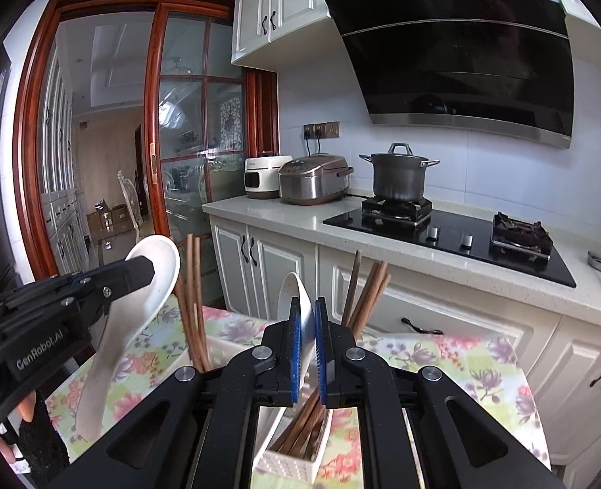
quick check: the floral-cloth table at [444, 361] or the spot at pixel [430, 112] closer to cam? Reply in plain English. The floral-cloth table at [444, 361] is in front.
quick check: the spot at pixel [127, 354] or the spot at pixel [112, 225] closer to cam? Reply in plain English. The spot at pixel [127, 354] is in front.
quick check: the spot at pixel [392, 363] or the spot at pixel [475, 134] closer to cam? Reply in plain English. The spot at pixel [392, 363] is in front.
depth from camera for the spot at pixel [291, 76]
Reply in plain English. Approximately 130.4 cm.
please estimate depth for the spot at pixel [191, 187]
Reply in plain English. Its depth is about 134.2 cm.
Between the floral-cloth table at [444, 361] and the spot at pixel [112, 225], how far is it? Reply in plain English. About 601.7 cm apart.
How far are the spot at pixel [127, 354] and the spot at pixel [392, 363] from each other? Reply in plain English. My estimate is 49.4 cm.
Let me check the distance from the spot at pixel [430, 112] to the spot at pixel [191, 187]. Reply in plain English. About 131.0 cm apart.
